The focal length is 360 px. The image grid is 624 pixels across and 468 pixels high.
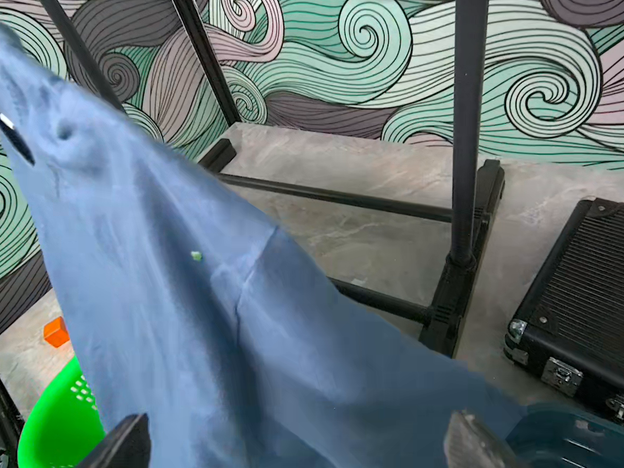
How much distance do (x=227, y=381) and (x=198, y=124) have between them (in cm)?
89.2

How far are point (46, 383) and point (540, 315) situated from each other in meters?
0.673

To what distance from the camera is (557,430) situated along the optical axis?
0.311m

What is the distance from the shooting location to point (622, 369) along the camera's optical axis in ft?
1.025

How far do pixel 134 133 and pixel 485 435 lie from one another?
0.128m

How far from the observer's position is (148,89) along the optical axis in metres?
0.801

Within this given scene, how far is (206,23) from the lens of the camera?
0.825 m

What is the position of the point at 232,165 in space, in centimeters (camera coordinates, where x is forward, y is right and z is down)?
(82.2, -18.7, -15.0)

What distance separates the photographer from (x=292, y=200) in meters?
0.674

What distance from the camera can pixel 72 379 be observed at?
1.351ft

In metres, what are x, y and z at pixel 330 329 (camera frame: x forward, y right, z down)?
(0.123, 0.006, 0.030)

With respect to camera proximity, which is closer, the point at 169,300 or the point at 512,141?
the point at 169,300

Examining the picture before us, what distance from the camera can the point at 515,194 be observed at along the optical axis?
0.553 meters

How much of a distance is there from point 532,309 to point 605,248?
0.104 meters

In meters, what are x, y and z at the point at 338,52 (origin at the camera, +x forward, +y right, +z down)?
(0.689, 0.049, -0.328)

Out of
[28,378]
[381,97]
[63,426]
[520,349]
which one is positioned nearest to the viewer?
[520,349]

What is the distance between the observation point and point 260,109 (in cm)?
93.1

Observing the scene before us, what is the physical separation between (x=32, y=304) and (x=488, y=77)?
0.952 metres

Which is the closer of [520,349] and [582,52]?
[520,349]

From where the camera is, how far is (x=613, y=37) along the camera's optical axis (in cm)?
45.9

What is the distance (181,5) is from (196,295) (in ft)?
2.883

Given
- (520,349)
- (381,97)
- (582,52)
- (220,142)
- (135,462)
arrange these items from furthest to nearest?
(220,142) > (381,97) > (582,52) > (520,349) > (135,462)
